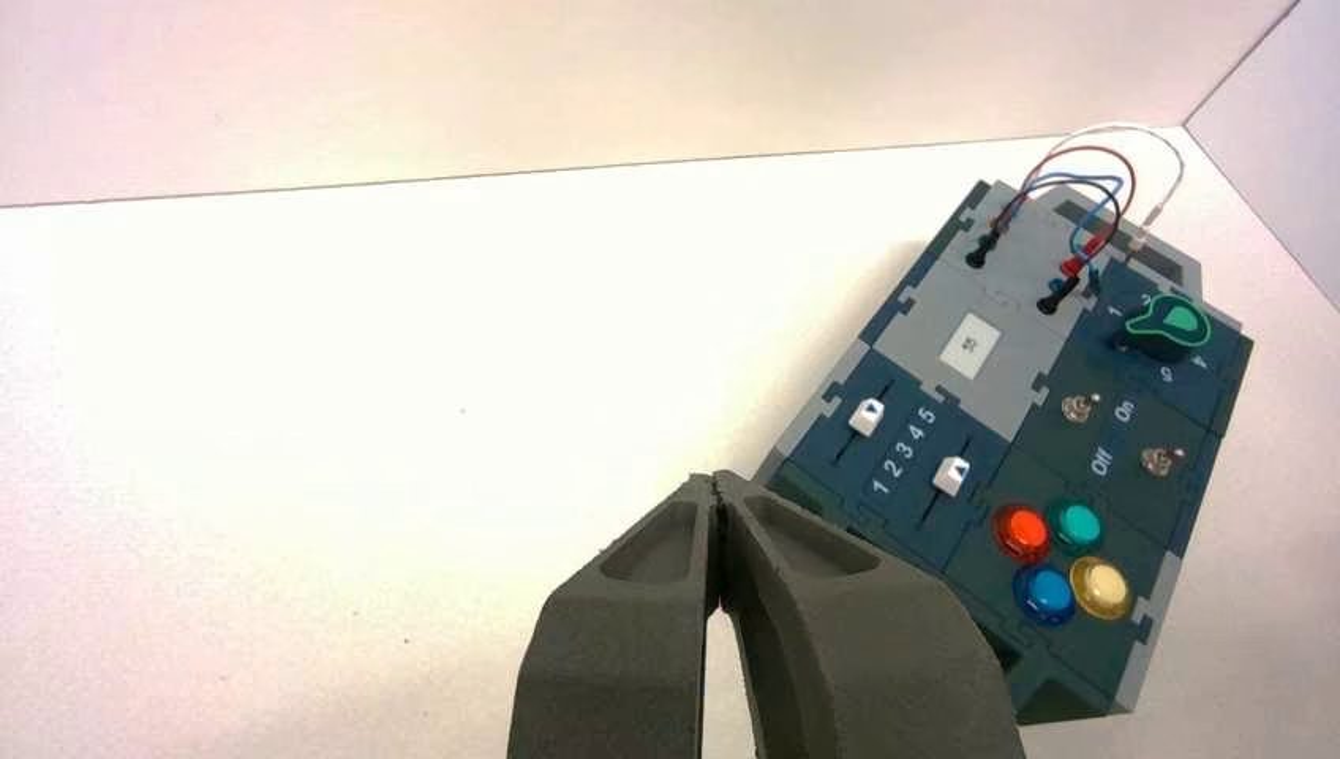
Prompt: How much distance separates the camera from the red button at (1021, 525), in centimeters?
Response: 37.4 cm or so.

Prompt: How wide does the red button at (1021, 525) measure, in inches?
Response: I'd say 1.1 in.

